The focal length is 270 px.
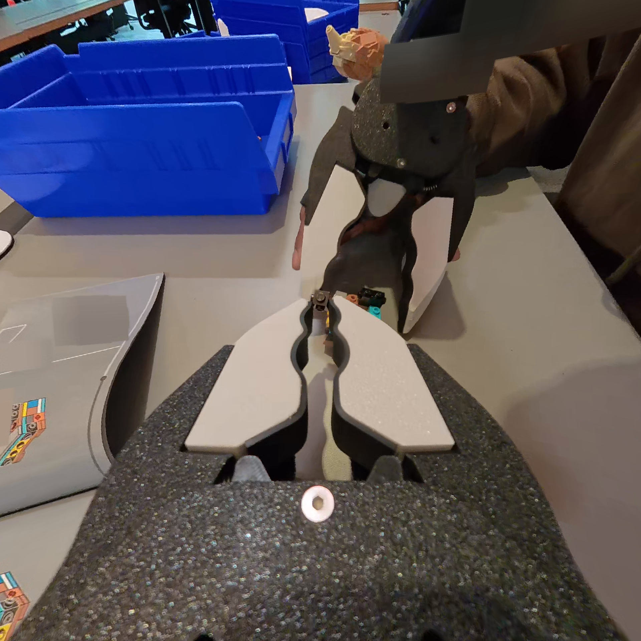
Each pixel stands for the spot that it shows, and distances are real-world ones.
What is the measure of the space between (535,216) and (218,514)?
35.4 centimetres

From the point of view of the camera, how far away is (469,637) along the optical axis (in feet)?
0.119

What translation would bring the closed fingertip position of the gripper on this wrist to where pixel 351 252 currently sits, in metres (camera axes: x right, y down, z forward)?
(0.029, -0.055, 0.110)

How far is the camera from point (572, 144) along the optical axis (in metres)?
0.295

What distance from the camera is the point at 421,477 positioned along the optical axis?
0.057 m

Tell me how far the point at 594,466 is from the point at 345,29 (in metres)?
0.909

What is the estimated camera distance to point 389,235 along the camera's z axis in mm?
265

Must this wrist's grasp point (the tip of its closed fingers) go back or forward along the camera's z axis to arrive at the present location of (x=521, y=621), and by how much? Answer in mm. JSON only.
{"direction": "back", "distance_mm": 107}

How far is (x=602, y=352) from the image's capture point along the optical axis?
0.187 metres

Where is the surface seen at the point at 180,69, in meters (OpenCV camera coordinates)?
(-0.177, -0.316, 0.339)

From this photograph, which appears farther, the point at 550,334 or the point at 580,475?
the point at 550,334

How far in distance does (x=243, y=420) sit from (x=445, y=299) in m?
0.197

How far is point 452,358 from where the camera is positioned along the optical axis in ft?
0.621

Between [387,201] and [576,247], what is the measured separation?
0.188 m

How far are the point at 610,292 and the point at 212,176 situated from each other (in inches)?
14.23

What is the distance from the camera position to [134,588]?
4.0 cm

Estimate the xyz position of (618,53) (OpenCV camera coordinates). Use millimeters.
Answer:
(252, -226, 227)

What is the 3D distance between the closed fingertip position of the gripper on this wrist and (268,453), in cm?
8.8

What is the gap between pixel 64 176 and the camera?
258mm

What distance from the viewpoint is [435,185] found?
0.176 meters

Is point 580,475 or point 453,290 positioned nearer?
point 580,475

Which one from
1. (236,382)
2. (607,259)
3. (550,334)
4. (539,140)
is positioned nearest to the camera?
(236,382)

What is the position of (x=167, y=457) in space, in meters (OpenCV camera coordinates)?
(-0.035, 0.031, 0.061)

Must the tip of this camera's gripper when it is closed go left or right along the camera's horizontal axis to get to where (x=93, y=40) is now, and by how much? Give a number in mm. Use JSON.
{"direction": "left", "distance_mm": 1551}

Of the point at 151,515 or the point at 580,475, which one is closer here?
the point at 151,515

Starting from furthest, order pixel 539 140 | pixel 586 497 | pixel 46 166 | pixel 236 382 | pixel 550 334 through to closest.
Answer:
pixel 539 140 > pixel 46 166 > pixel 550 334 > pixel 586 497 > pixel 236 382

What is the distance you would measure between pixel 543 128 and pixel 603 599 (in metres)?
0.376
